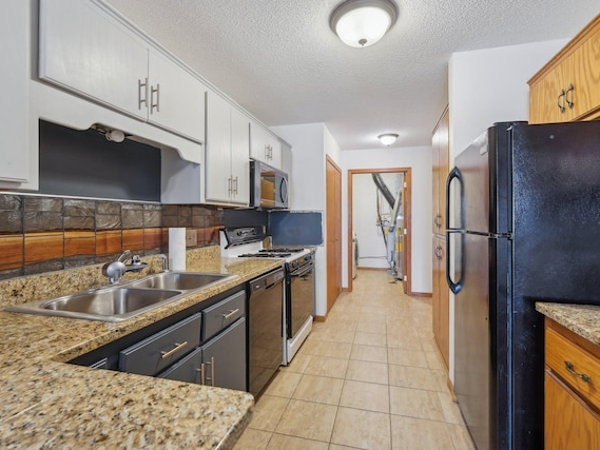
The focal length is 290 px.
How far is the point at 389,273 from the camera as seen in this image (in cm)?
637

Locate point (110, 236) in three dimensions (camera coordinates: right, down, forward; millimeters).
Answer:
(-1060, 65, 1665)

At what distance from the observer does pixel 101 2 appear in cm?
124

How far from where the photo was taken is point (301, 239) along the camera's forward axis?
3.58 m

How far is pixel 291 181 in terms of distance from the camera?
363cm

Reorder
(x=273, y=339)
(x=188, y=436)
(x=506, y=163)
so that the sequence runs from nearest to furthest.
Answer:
(x=188, y=436) < (x=506, y=163) < (x=273, y=339)

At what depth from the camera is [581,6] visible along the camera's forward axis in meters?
1.58

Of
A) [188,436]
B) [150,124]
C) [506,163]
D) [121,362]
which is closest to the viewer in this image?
[188,436]

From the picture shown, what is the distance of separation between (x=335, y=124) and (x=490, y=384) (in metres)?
3.07

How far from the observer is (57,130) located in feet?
4.59

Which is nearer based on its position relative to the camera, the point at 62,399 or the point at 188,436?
the point at 188,436

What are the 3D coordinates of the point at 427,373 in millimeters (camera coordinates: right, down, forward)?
(1013, 1178, 2296)

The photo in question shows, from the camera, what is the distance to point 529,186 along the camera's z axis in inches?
46.1

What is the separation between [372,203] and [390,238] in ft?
3.42

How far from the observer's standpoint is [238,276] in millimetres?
1754

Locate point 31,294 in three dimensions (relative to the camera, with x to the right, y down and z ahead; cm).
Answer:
(-113, 29, 126)

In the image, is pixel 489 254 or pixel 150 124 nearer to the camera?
pixel 489 254

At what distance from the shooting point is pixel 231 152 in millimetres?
2275

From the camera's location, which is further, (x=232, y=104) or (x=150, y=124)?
(x=232, y=104)

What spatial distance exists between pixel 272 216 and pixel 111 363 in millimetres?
2774

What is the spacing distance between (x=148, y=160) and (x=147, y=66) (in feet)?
2.00

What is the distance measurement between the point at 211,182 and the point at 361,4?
1.35 meters

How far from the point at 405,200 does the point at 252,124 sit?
3062 mm
